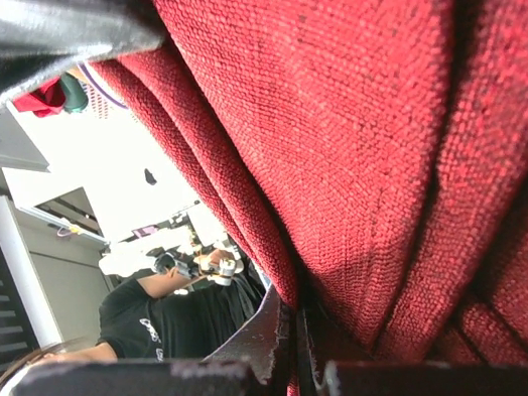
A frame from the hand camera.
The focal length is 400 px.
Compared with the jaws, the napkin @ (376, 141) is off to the right.
